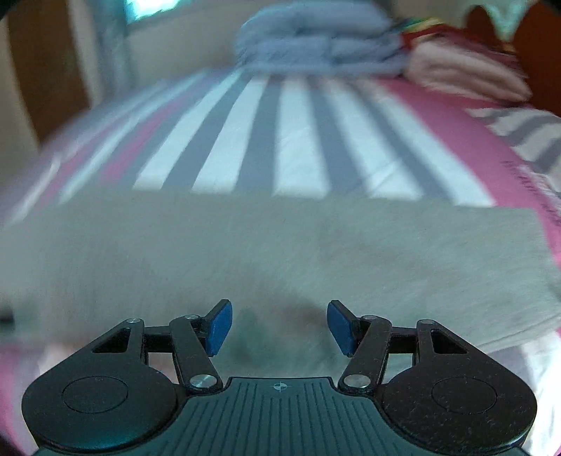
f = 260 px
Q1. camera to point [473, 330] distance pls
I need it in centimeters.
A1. 14.9 centimeters

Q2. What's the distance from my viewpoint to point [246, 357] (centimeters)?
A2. 15.7 centimeters

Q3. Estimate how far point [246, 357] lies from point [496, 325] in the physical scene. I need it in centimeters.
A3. 19.2 centimeters

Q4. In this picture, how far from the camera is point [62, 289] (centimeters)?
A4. 19.3 centimeters

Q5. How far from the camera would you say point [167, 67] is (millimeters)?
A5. 1219 millimeters

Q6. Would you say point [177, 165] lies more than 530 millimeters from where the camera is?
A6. No

